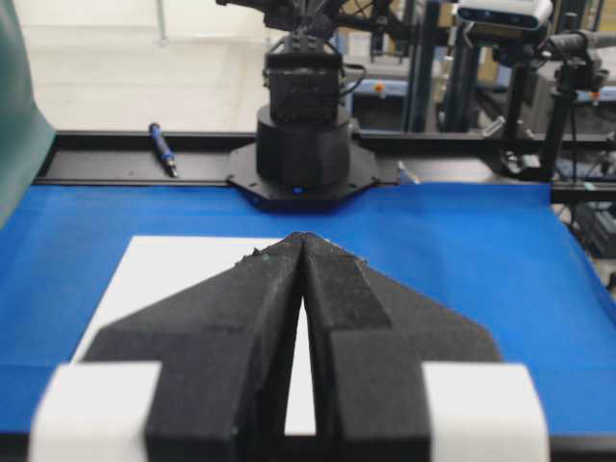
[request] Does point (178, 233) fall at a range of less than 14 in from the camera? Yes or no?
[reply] no
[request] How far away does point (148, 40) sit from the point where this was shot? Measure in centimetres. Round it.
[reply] 438 cm
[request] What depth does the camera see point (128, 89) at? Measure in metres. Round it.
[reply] 3.49 m
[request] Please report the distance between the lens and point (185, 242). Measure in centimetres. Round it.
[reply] 70 cm
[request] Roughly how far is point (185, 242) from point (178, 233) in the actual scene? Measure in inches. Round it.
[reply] 1 in
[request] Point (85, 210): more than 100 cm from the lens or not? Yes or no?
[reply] no
